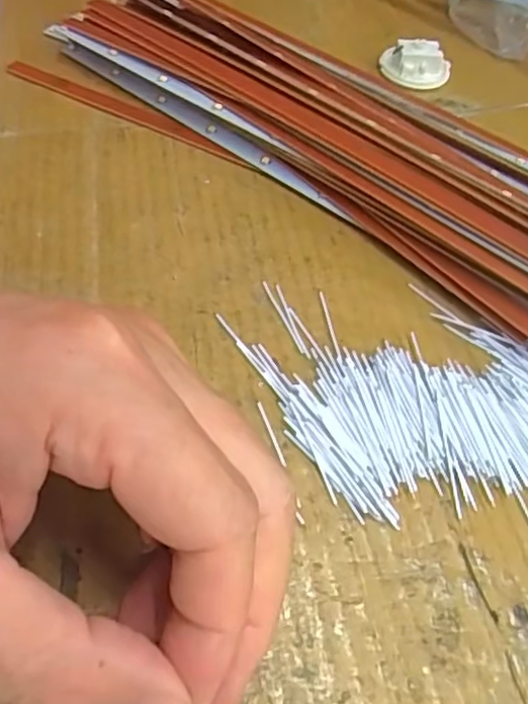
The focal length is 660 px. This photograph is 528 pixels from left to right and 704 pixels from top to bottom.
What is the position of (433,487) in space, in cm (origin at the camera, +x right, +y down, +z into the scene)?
(5.3, 4.2, 21.0)

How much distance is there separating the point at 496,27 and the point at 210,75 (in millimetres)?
187

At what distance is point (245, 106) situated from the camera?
291 mm

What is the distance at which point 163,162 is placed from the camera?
299 millimetres

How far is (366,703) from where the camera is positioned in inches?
6.96

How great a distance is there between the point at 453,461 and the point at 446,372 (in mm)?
33

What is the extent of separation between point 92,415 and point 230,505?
0.112 feet

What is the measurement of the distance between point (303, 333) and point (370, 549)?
80 mm

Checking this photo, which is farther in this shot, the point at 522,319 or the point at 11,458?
the point at 522,319

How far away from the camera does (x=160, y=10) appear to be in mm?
331

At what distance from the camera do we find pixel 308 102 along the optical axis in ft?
0.935

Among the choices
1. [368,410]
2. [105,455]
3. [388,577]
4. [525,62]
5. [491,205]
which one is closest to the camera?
[105,455]

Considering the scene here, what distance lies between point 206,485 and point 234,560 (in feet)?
0.056

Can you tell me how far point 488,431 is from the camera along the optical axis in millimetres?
220

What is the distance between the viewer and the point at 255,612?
0.162 meters

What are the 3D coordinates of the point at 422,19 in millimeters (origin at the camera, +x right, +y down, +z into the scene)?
(100, -209, 397)

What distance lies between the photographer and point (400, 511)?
20.5 cm

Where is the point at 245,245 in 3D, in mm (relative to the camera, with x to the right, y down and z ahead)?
(-7, -44, 268)

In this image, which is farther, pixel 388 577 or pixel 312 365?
pixel 312 365

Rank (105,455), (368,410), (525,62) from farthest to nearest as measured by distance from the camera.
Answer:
1. (525,62)
2. (368,410)
3. (105,455)

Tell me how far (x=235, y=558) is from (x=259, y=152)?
0.667 feet

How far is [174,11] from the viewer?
0.332m

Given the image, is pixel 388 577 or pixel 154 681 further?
pixel 388 577
